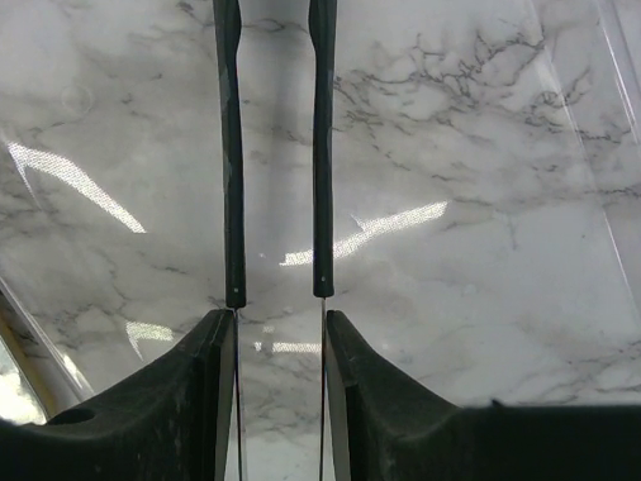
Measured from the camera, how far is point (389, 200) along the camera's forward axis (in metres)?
0.206

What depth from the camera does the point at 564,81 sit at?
213 millimetres

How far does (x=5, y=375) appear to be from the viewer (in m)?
0.185

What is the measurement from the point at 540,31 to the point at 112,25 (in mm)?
167

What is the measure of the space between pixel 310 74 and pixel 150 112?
0.062 meters

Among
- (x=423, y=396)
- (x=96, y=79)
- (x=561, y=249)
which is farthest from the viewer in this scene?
(x=561, y=249)

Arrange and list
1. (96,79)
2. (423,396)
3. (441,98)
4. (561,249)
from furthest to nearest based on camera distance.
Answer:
(561,249), (441,98), (96,79), (423,396)

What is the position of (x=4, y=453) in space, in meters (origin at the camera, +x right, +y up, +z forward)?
(-0.026, -0.017, 0.038)

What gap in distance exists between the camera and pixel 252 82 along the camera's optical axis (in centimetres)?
18.9

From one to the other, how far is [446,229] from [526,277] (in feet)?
0.148

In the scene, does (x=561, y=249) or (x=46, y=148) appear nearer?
(x=46, y=148)

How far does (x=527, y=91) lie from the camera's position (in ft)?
0.690

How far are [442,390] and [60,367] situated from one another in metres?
0.163

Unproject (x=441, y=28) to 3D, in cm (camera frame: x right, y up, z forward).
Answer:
(4.8, 8.3, 19.9)

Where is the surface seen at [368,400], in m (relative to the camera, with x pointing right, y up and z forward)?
(0.008, -0.026, 0.079)

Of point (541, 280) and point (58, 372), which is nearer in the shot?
point (58, 372)

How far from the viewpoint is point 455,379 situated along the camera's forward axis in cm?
22.5

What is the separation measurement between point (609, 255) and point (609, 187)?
31 mm

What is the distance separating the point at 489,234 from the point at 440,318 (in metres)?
0.042

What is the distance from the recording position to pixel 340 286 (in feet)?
0.682

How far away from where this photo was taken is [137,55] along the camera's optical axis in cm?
17.9

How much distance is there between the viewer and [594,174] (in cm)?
22.2

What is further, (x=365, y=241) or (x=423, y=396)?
(x=365, y=241)
